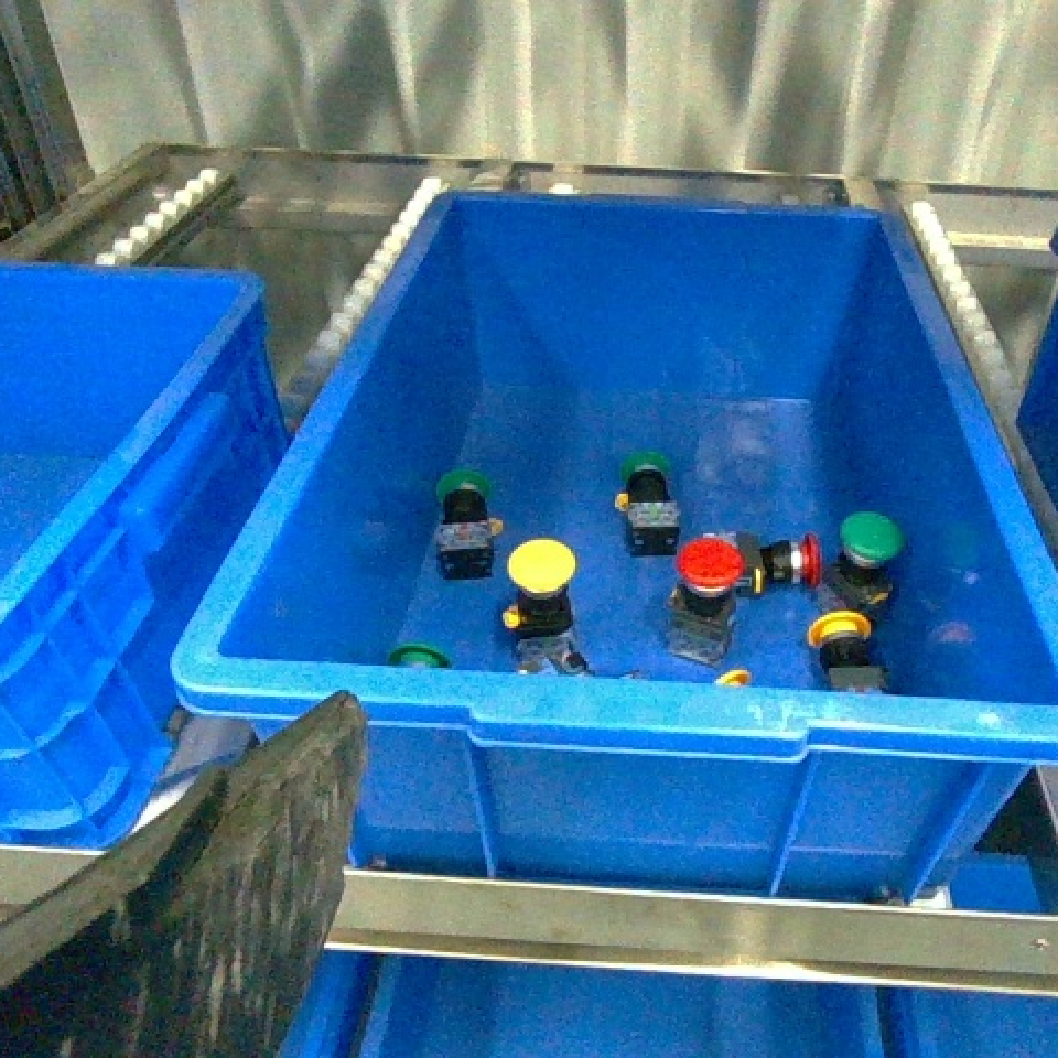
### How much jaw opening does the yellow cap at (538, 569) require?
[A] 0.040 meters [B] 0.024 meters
[A]

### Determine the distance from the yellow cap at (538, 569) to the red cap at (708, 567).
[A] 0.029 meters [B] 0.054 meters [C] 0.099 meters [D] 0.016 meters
[C]

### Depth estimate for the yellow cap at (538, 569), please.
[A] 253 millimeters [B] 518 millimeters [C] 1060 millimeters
[B]

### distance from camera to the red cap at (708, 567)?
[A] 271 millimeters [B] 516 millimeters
[B]

